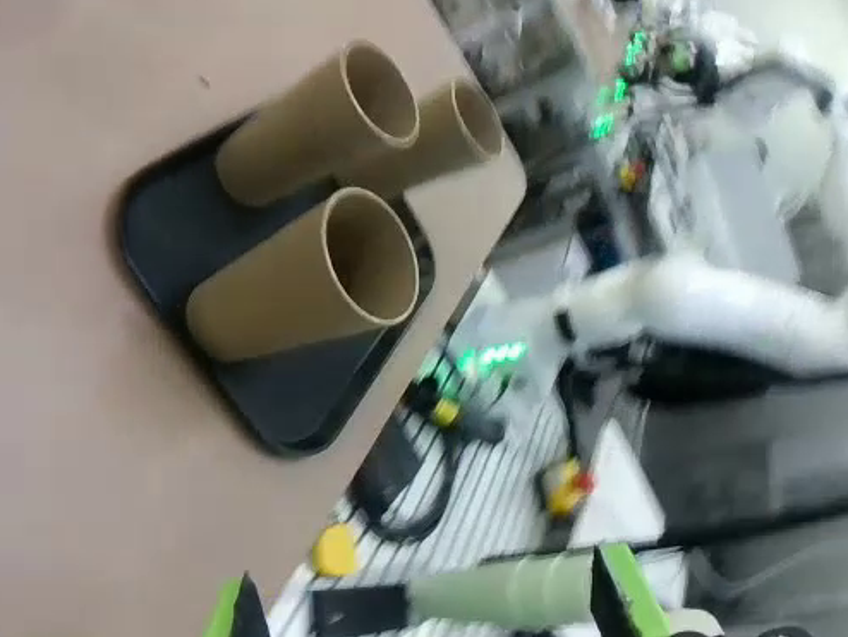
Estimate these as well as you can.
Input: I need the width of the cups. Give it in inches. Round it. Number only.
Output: 3
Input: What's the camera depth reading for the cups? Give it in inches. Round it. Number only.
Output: 14
